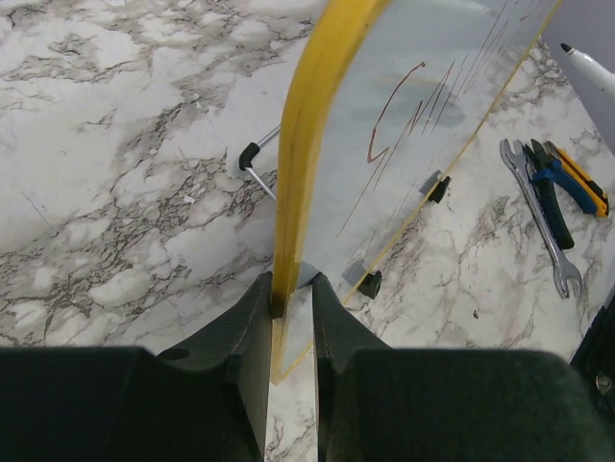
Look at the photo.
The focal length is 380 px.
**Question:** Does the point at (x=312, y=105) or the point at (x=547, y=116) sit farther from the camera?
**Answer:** The point at (x=547, y=116).

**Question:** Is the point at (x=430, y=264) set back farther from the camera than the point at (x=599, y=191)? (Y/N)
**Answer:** N.

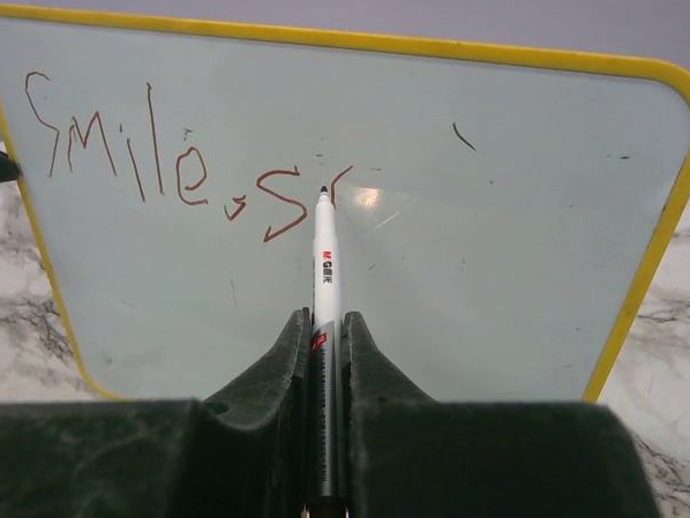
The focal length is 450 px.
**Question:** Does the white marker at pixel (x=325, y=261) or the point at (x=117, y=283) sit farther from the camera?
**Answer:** The point at (x=117, y=283).

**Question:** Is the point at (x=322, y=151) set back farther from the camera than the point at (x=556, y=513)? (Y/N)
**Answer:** Y.

